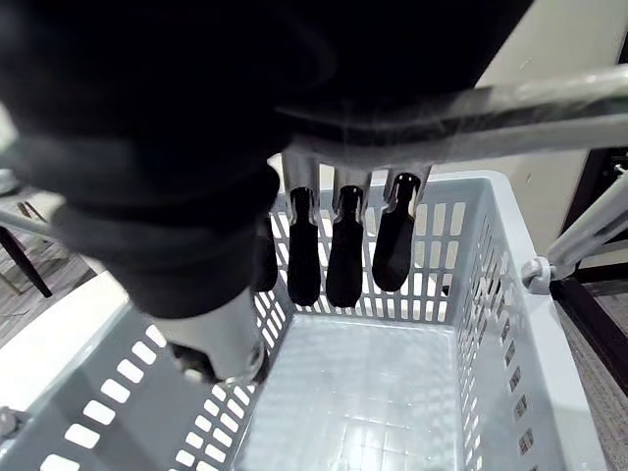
From the lens, pixel column 142, row 288 is about 2.6 inches away.
Pixel column 57, row 392 appears at a camera distance of 6.7 inches.
Of pixel column 166, row 236 and pixel column 313, row 311, the more remote from the camera is pixel column 313, row 311.
When pixel column 430, row 389 and pixel column 409, row 213 are compared by distance to the camera, the closer is pixel column 409, row 213.
